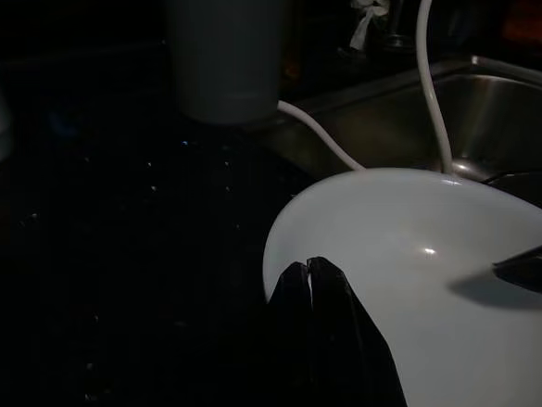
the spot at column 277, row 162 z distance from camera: 307 millimeters
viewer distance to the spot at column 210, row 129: 350 millimeters
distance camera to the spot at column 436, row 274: 188 millimeters
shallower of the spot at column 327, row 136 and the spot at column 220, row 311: the spot at column 220, row 311
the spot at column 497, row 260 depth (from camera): 179 millimeters
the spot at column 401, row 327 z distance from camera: 168 millimeters
